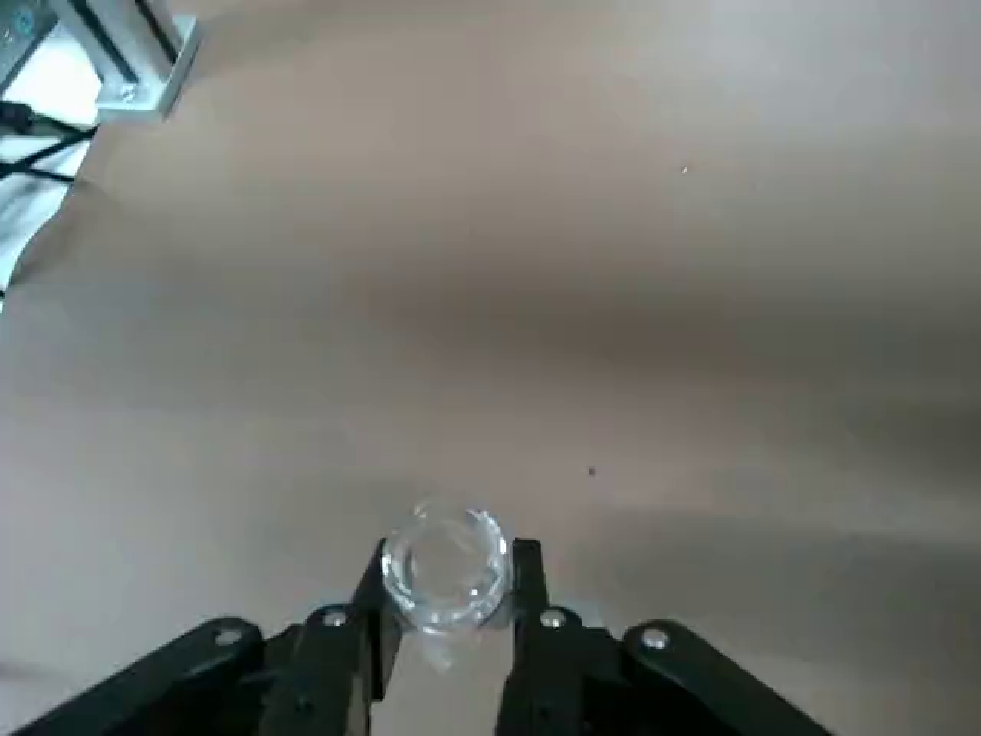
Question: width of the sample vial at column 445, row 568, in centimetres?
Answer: 2.9 centimetres

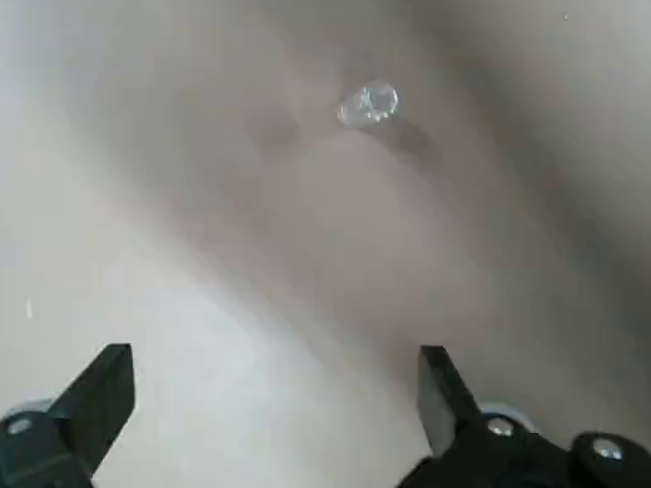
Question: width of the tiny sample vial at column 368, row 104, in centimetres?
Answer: 3.4 centimetres

